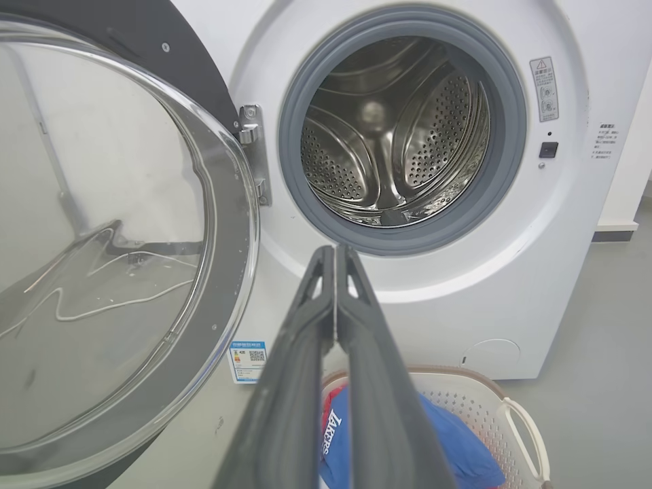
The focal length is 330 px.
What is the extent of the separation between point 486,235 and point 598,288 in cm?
69.4

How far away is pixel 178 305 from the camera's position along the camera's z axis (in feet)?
1.197

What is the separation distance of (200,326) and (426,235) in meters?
0.349

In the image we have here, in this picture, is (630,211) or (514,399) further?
(630,211)

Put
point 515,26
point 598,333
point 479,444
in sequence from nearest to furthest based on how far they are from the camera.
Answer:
point 515,26, point 479,444, point 598,333

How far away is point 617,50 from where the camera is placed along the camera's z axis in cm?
36.4

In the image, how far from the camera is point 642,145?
0.980 meters

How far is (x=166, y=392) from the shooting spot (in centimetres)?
31.4

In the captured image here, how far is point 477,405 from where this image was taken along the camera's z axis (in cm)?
52.6

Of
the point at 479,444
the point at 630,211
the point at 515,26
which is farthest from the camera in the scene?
the point at 630,211

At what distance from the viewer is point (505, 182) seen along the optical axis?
47.3cm

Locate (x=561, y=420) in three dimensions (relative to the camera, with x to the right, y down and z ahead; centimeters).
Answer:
(44.4, 33.4, 60.0)

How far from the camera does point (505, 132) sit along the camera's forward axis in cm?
44.0

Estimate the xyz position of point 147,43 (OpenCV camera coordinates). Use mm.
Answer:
(-151, -169, 275)

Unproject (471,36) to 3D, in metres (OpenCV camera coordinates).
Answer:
(0.178, -0.255, 0.384)

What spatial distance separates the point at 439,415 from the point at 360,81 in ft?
2.224

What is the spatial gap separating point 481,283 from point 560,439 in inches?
13.13

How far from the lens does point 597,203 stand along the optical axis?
1.503ft

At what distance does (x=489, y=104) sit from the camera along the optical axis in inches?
17.43

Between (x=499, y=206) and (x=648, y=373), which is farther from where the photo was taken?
(x=648, y=373)

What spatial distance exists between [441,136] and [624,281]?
2.568 ft

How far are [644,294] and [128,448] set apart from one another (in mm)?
1237
